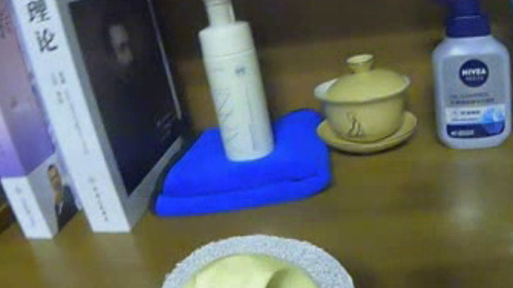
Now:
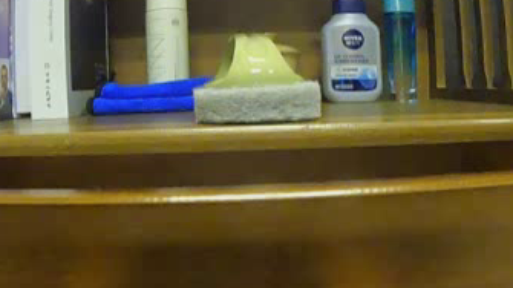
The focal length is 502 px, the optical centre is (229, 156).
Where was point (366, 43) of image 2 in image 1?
[492, 77]
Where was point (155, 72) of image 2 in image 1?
[228, 133]
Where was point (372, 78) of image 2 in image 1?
[499, 120]
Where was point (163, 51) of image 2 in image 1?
[232, 108]
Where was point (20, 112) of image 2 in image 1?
[85, 207]
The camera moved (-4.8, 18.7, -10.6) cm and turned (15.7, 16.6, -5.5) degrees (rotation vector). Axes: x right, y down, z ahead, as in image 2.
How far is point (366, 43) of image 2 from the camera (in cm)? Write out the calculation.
Match in image 1: (492, 77)
Lens distortion: too large to triangulate
Depth ≈ 50.2 cm
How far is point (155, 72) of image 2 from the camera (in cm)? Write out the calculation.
Match in image 1: (228, 133)
Lens distortion: too large to triangulate
Depth ≈ 50.2 cm
